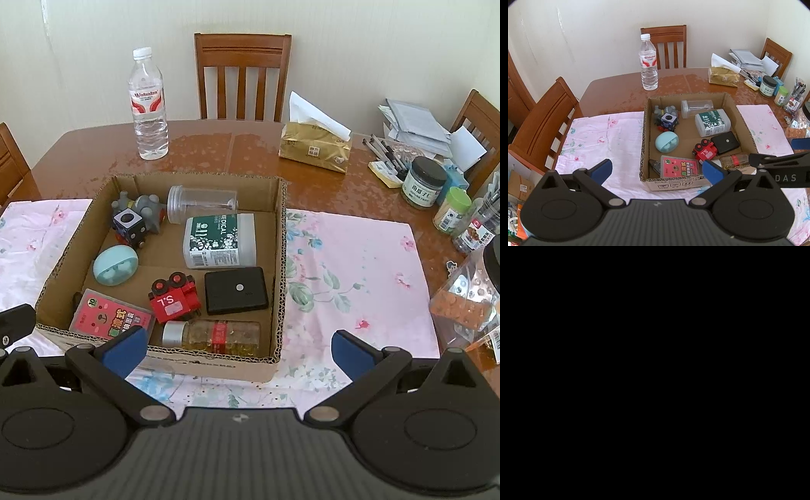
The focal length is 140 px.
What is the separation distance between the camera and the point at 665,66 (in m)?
1.217

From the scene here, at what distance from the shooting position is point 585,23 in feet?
2.864

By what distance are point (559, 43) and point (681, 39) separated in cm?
118.2

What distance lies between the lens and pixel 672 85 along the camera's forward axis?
55.6 cm

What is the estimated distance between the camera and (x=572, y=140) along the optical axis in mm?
406

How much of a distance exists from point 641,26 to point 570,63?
81.4 centimetres

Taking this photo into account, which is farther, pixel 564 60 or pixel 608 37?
pixel 564 60

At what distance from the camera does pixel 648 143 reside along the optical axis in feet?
1.159

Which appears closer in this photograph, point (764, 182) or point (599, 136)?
point (764, 182)

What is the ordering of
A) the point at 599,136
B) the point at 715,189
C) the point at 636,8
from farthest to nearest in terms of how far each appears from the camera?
the point at 636,8 > the point at 599,136 > the point at 715,189

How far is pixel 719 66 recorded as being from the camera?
0.505 meters

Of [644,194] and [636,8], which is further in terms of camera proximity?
[636,8]

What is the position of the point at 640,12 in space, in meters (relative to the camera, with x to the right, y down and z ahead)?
(-0.141, -0.956, 0.879)

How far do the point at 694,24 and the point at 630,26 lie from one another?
551mm

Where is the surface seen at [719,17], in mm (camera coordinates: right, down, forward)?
(559, -986, 891)

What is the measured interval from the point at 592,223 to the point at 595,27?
138.3 cm

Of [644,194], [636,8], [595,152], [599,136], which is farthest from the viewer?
[636,8]

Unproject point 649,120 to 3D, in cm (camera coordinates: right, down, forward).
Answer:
(-2.3, -1.9, 39.6)

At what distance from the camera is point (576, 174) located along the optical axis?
0.082m

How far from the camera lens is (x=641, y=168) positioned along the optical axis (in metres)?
0.254

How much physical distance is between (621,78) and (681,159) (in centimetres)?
50.8

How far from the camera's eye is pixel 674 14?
2.947ft

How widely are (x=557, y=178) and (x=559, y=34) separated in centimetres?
151.7
